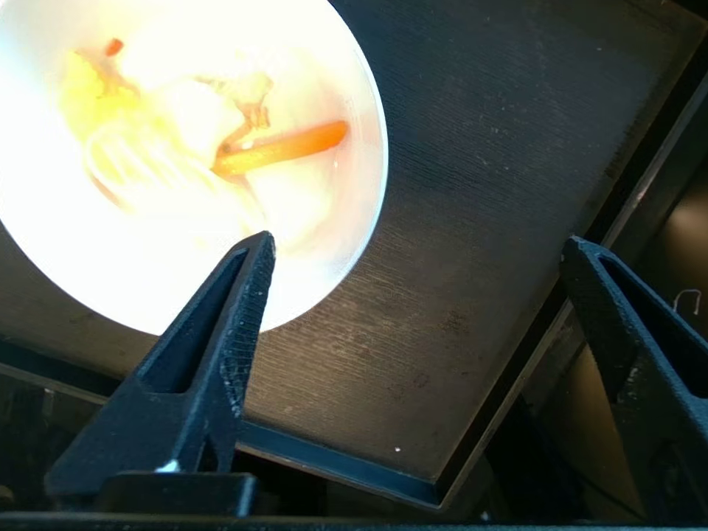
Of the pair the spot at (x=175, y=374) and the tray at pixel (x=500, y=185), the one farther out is the tray at pixel (x=500, y=185).
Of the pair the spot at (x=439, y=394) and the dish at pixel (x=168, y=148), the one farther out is the spot at (x=439, y=394).
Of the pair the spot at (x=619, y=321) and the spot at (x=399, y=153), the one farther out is the spot at (x=399, y=153).
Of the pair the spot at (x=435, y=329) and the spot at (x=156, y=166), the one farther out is the spot at (x=435, y=329).
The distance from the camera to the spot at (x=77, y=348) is 0.218 m.
